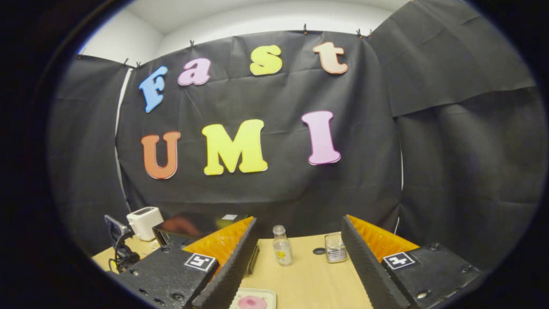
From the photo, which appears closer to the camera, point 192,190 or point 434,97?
point 434,97

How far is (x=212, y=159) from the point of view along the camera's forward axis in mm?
886

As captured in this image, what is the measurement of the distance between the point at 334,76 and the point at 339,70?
0.214 ft

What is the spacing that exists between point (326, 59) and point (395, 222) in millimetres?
1269

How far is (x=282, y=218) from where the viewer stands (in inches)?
33.28

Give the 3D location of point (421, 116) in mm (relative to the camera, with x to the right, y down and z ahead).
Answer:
(738, -226, 602)

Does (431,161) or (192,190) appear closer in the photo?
(431,161)

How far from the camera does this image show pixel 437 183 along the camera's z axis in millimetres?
510

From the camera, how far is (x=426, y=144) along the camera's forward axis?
0.593 meters

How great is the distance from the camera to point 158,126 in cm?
88.2

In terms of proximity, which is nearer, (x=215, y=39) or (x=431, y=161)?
(x=431, y=161)

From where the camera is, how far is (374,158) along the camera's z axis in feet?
2.740

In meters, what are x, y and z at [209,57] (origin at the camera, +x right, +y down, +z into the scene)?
(-0.464, -0.729, 0.911)

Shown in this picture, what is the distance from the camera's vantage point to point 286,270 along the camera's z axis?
458mm

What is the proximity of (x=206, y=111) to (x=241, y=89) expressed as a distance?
24.5cm

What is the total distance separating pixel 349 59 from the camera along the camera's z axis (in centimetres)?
88.4

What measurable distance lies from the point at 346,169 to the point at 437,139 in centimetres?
52.5

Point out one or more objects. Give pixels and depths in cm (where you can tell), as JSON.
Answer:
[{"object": "white plate", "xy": [252, 303]}, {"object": "oven", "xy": [190, 225], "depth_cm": 51.0}]
